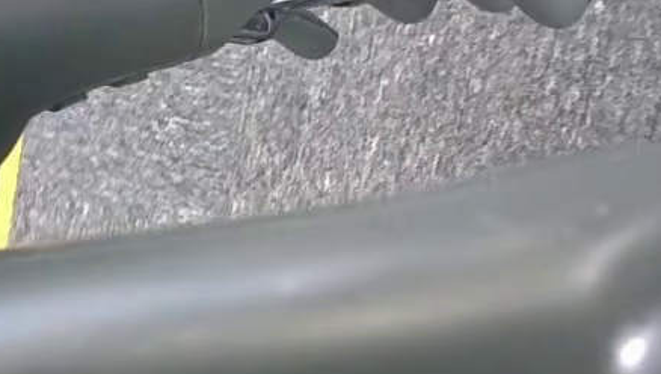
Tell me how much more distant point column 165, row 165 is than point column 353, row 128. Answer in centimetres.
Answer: 8.4 centimeters
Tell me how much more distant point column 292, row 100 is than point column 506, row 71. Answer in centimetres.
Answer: 8.2 centimeters
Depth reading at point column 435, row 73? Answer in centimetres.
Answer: 49.2 centimeters
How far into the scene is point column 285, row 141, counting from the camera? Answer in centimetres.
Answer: 54.9 centimeters
